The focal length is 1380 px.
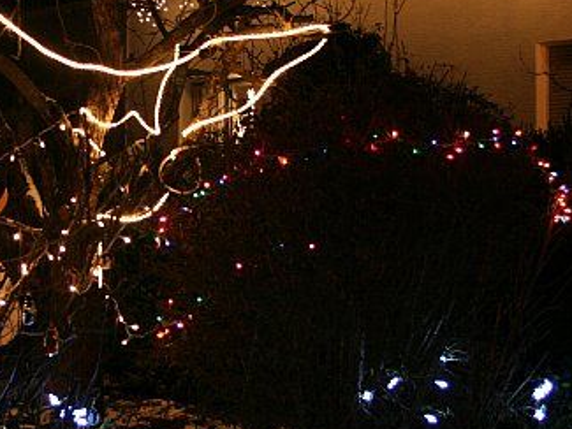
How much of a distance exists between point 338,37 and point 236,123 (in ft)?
9.61

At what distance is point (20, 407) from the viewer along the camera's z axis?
607cm

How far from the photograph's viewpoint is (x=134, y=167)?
8.25 meters

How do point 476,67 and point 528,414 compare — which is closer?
point 528,414

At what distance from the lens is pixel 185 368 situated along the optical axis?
8502 mm

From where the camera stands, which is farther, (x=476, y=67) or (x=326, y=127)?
(x=476, y=67)

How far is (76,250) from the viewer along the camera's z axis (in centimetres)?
729

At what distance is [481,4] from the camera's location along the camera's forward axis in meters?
15.6

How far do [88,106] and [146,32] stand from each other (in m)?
7.63

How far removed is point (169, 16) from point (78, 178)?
33.6 feet

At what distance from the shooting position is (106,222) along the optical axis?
303 inches

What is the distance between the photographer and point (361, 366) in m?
7.47

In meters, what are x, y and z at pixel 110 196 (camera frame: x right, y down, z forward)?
(-1.01, -0.11, 7.86)

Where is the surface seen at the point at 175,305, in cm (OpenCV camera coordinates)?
(-70, 57, 860)

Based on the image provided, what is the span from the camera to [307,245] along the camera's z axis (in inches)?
297

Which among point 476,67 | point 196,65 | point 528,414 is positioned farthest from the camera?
point 476,67

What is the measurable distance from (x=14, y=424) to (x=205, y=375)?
2.21 metres

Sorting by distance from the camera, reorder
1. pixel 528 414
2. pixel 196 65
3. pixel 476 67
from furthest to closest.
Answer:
pixel 476 67 → pixel 196 65 → pixel 528 414

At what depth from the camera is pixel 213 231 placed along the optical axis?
8.07m

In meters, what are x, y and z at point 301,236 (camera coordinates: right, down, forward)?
(0.09, 0.12, 7.59)

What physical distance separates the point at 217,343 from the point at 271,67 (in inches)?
130

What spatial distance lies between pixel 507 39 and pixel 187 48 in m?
6.42

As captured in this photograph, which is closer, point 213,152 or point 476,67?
point 213,152
